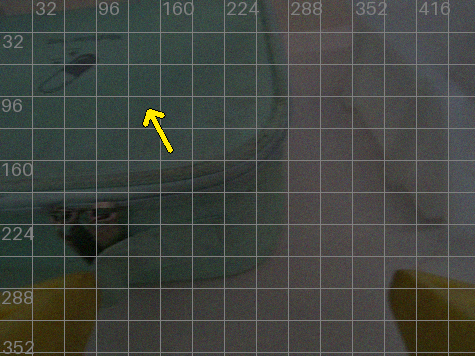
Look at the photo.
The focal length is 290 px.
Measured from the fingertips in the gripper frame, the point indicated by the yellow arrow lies 4.1 centimetres left, 4.3 centimetres up and 5.9 centimetres forward.
